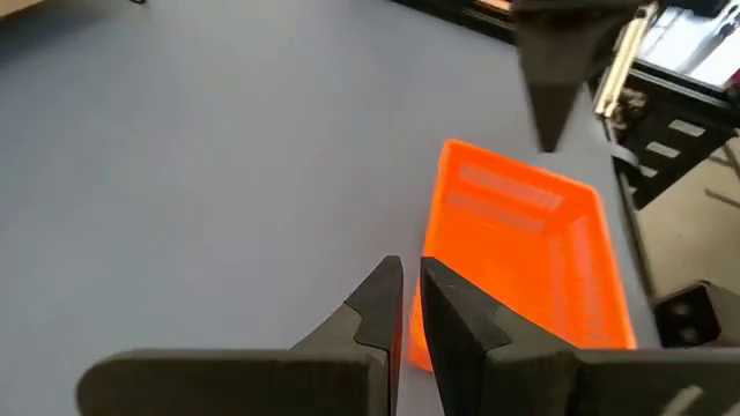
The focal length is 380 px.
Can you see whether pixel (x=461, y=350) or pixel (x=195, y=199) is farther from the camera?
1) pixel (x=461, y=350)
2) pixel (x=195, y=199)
2
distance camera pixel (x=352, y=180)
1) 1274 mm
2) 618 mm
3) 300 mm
3
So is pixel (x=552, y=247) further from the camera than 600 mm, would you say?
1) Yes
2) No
2
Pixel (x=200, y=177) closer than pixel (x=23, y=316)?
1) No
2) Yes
1
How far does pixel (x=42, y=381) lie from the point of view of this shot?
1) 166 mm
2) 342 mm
1
